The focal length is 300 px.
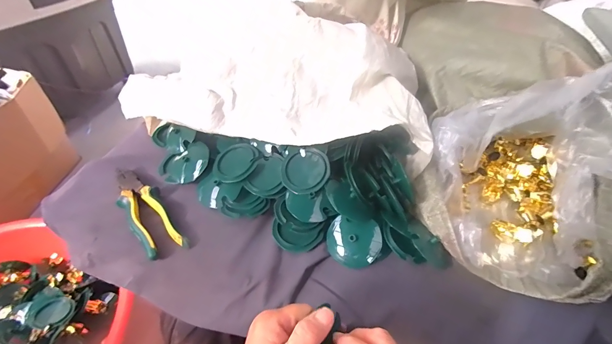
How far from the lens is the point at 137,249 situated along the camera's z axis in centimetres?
42.8

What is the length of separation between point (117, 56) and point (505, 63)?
1.696 m

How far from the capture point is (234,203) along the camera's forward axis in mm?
468

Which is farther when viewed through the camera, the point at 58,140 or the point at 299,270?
the point at 58,140

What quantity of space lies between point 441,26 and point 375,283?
565mm

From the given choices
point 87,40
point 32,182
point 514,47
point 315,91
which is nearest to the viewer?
point 315,91

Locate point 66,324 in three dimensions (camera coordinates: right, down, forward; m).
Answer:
(-0.519, 0.329, 0.651)

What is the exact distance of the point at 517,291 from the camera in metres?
0.387

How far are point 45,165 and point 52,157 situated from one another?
1.28 inches

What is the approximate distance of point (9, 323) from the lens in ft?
2.130

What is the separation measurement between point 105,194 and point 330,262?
37.2cm

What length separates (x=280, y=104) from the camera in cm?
46.1

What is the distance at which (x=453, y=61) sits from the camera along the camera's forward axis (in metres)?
0.599

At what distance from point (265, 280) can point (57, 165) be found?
1.041 metres

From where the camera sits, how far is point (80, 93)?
1.302 m

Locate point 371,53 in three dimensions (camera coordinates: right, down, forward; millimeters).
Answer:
(102, -185, 473)

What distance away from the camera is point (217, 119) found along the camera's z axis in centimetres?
46.4

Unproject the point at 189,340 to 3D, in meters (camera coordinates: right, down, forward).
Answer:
(-0.155, 0.224, 0.401)

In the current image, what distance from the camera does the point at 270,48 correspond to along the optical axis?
0.516m

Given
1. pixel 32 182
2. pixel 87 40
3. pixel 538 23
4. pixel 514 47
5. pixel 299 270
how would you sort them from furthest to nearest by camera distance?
1. pixel 87 40
2. pixel 32 182
3. pixel 538 23
4. pixel 514 47
5. pixel 299 270

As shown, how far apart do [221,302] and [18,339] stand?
1.896 feet

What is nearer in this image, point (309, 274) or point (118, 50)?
point (309, 274)

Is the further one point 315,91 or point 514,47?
point 514,47
